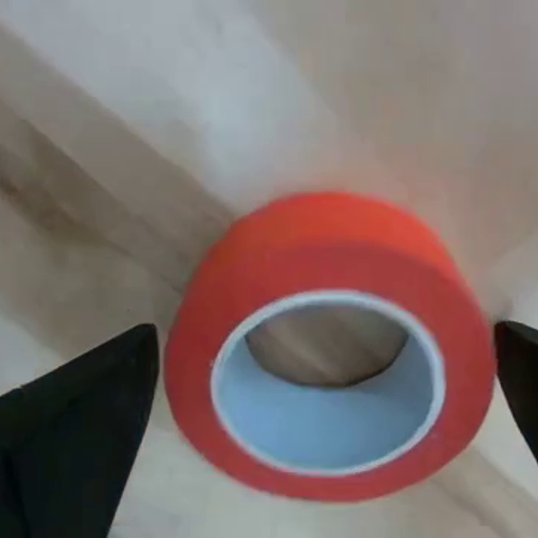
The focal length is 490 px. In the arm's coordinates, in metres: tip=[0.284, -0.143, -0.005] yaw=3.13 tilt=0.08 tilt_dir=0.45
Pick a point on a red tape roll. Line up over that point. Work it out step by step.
Red tape roll: at (325, 347)
Spot straight below the gripper: (341, 332)
Offset right in the picture ≈ -0.004 m
Offset up in the picture ≈ -0.005 m
Picture right, in the arm's axes = (cos(yaw), sin(yaw)) = (cos(3.13), sin(3.13)) = (-1.000, 0.012)
Picture up, in the arm's axes = (-sin(yaw), cos(yaw)) = (-0.012, -1.000)
Move = offset right × picture right + offset up × picture up = -0.004 × (-1.000, 0.012) + (-0.005) × (-0.012, -1.000) = (0.004, 0.005) m
Target = tip + move = (0.284, -0.143) + (0.004, 0.005) = (0.288, -0.138) m
Distance to move = √(0.004² + 0.005²) = 0.006 m
Lined up already (within 0.02 m)? 0.006 < 0.02, so yes
